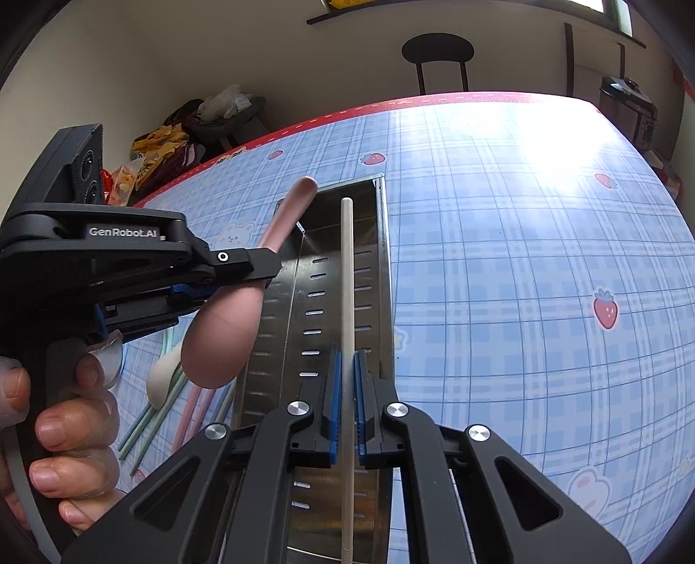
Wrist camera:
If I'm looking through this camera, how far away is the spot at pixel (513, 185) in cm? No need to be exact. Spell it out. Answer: Twenty centimetres
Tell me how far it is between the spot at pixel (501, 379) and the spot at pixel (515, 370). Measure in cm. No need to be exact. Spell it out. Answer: One centimetre
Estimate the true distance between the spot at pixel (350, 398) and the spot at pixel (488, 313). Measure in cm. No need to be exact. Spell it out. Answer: Eleven centimetres
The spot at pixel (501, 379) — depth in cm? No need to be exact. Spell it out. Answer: Thirteen centimetres
